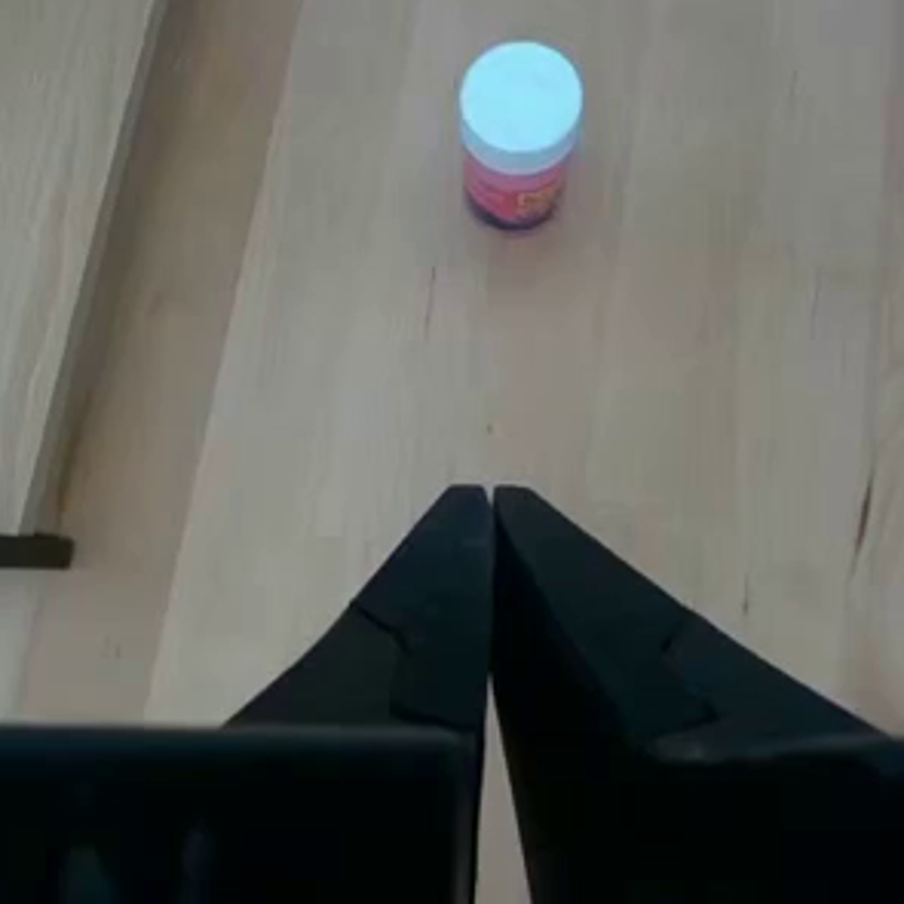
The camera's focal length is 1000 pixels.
### is the white cap located at column 522, row 96 thinner than 20 mm across
(A) No (B) Yes
A

### please estimate depth for the white cap located at column 522, row 96
(A) 148 mm (B) 316 mm
B

